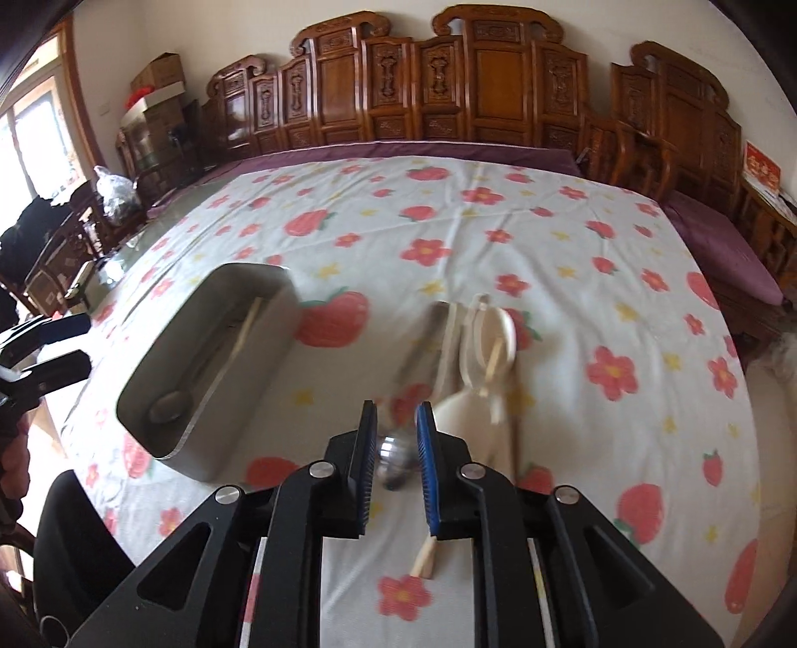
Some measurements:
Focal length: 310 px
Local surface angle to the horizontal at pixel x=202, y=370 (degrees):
1
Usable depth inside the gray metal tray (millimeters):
53
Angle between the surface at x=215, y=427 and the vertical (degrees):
2
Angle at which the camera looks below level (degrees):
48
